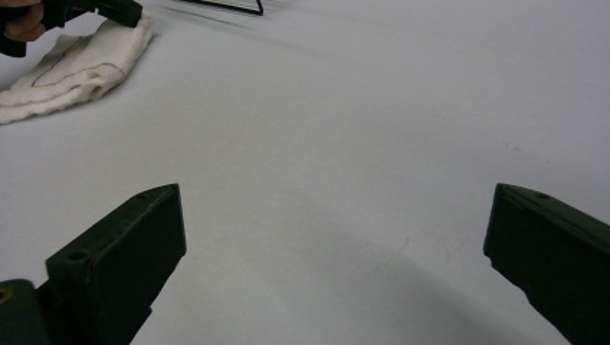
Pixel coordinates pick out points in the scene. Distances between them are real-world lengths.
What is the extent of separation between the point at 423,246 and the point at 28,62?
0.530 metres

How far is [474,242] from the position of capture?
0.138 m

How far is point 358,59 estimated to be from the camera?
25.0 cm

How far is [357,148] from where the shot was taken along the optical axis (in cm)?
18.9

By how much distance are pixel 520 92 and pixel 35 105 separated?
0.408 metres

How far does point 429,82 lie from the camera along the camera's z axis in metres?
0.213

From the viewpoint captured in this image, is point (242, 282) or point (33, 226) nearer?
point (242, 282)

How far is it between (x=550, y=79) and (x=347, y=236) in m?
0.161

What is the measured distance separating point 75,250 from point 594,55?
0.278 m

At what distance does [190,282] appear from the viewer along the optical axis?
0.156 m

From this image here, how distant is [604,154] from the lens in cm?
15.1

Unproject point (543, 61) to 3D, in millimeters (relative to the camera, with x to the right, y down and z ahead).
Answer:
(155, -73, 202)

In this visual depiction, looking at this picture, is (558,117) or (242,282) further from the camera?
(558,117)

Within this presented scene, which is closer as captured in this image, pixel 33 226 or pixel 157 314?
pixel 157 314

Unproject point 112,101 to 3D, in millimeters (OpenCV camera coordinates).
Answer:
(-183, -68, 297)

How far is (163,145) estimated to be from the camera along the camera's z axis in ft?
0.767

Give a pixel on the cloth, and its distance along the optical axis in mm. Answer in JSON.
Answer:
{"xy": [72, 71], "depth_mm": 325}

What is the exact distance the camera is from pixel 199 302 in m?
0.148
